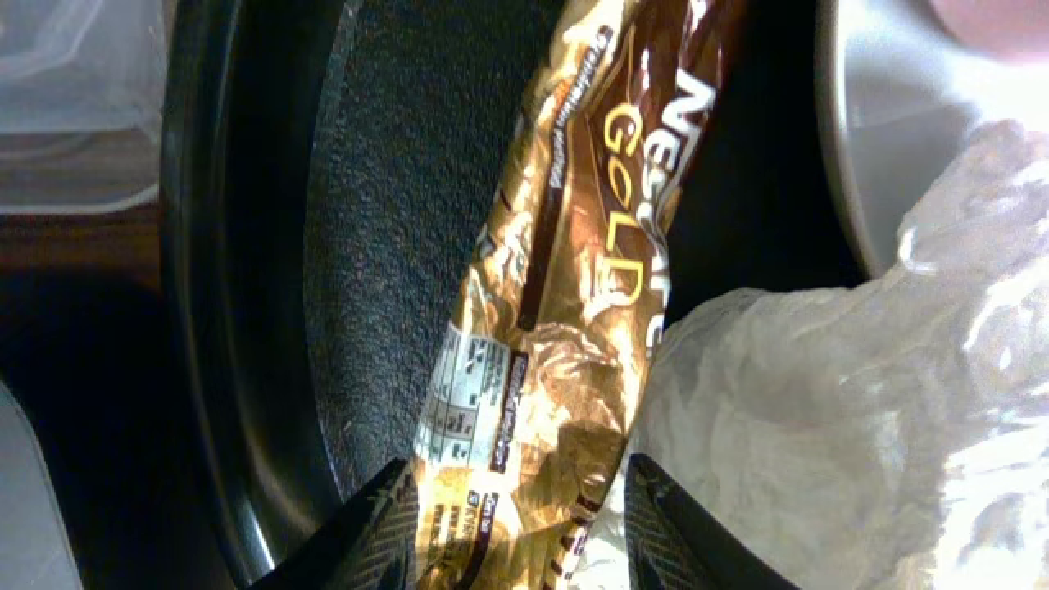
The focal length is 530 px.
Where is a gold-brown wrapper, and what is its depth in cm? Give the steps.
Position in the image: (554, 330)
Opposite edges: (473, 259), (663, 320)
Size in the image = sqrt((663 - 473)^2 + (320 - 259)^2) = 200 px
Actual size ≈ 3.2 cm
Distance = focal length * actual size / size in the image = 530 * 3.2 / 200 = 8.5 cm
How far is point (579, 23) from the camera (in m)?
0.069
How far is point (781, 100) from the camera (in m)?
0.101
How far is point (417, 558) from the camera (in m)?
0.099
